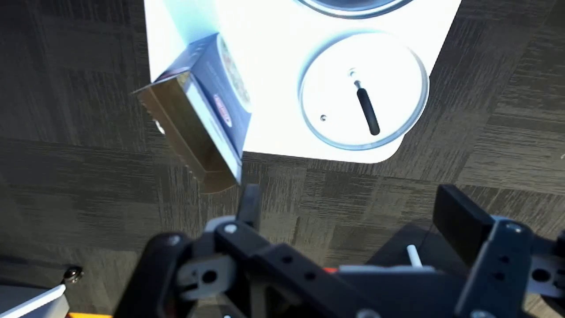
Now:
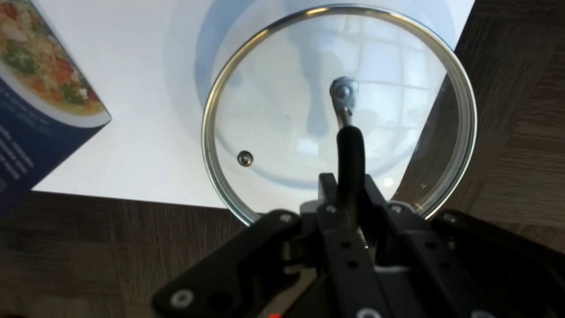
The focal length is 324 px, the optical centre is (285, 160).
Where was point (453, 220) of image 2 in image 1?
on the gripper
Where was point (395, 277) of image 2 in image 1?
on the gripper
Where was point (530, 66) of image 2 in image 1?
[507, 59]
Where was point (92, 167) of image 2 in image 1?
hidden
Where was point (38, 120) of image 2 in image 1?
[241, 109]
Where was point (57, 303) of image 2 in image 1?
[110, 254]
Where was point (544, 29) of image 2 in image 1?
[519, 29]
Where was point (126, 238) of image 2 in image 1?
[172, 198]
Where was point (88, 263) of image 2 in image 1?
[139, 219]
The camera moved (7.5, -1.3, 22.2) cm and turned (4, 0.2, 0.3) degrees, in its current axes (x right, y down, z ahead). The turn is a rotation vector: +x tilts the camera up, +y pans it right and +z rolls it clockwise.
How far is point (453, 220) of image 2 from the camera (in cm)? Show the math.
In image 1: it moves with the camera, so can't triangulate
Estimated depth ≈ 11.8 cm
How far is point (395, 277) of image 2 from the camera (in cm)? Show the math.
In image 1: it moves with the camera, so can't triangulate
Estimated depth ≈ 9.4 cm
